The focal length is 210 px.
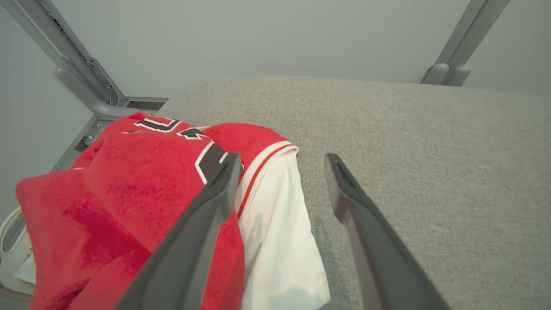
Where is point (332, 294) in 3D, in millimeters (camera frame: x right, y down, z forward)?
(39, 100, 140)

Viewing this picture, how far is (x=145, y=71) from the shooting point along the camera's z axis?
635 mm

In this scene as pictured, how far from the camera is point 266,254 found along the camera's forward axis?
0.466 ft

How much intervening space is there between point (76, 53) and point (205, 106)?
64.7 cm

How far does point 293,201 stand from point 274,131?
0.078 m

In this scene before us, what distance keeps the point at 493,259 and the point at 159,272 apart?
21.6 centimetres

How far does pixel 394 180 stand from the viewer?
7.30 inches

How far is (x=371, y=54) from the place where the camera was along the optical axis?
505 mm

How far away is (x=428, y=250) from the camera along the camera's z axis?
15.0 centimetres

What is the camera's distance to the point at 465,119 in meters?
0.228

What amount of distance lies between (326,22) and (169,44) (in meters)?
0.407

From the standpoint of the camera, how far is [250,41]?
1.693ft

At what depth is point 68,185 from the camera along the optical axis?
153 millimetres

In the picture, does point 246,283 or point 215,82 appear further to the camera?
point 215,82

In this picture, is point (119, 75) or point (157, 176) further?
point (119, 75)

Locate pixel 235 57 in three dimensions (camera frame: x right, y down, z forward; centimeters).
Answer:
(-10.8, -24.4, 55.7)

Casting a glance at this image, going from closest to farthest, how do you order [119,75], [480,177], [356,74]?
[480,177] → [356,74] → [119,75]

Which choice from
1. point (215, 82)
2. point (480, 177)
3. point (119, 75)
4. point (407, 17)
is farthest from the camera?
point (119, 75)

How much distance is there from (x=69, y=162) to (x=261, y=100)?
681mm

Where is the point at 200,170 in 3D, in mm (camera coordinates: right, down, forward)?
(-54, 16, 151)

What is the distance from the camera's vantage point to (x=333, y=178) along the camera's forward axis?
0.089 meters

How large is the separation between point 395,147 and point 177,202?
0.659 ft
